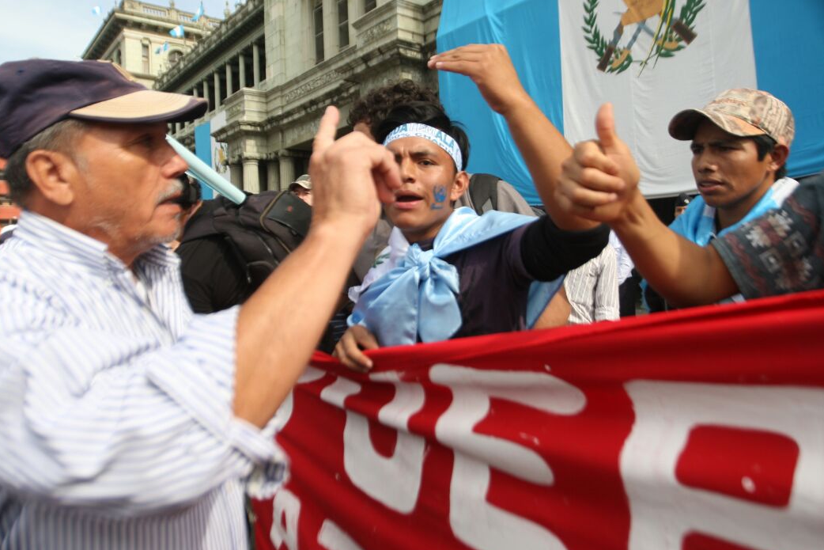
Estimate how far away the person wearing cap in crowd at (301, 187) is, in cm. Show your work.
Endpoints: (309, 175), (309, 205)
True span ≈ 29.1 cm
Span in the image = 205 − 175 = 30 px
Focal length ≈ 560 px
Distance from the camera = focal length × true span / span in the image = 560 × 29.1 / 30 = 543.2 cm
